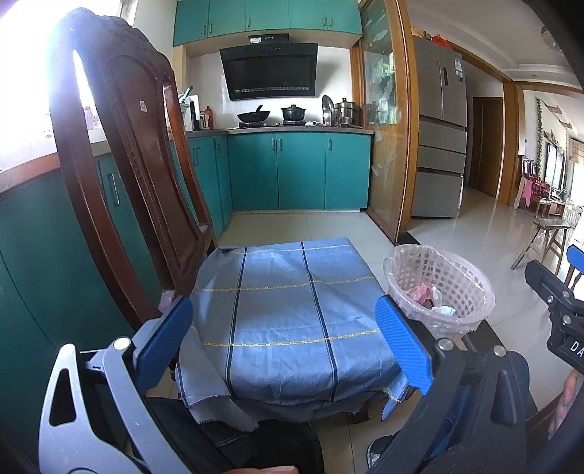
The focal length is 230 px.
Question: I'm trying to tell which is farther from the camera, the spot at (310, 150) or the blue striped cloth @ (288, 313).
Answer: the spot at (310, 150)

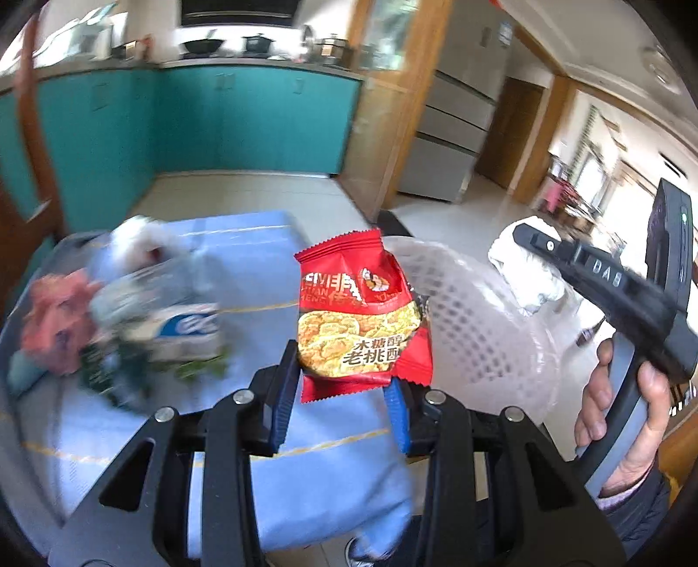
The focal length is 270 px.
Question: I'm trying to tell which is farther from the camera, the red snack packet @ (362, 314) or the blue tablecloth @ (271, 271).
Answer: the blue tablecloth

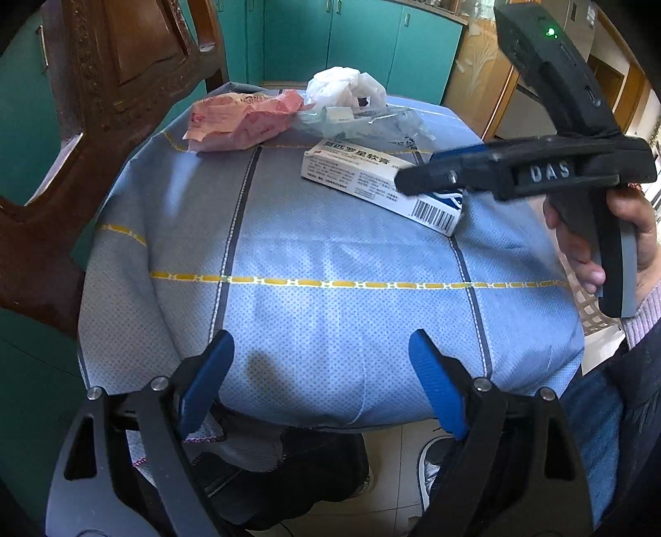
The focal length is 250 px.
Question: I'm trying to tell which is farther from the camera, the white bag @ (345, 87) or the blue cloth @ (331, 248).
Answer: the white bag

